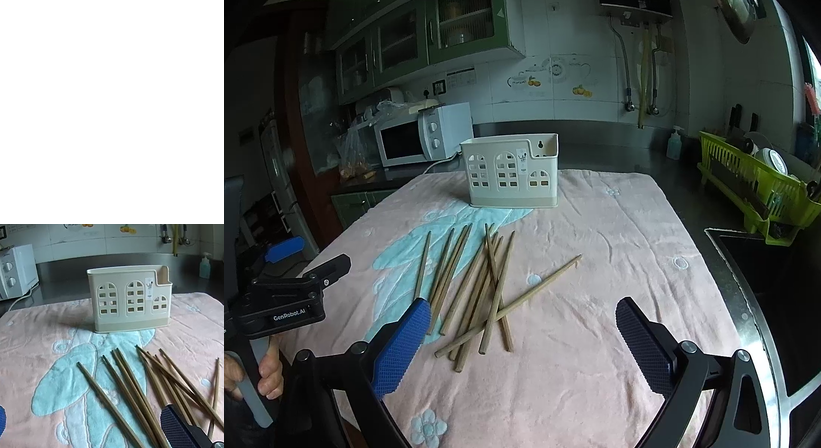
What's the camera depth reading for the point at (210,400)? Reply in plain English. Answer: It's 26.5 centimeters away.
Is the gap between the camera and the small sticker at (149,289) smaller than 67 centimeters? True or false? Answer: True
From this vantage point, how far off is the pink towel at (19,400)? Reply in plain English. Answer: That's 27.7 centimeters.
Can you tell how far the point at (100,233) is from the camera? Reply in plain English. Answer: Roughly 106.3 centimeters.
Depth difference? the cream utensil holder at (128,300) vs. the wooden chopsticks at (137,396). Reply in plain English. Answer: By about 15.2 centimeters.
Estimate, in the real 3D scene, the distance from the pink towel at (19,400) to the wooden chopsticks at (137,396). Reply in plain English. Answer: Roughly 19.1 centimeters in a straight line.
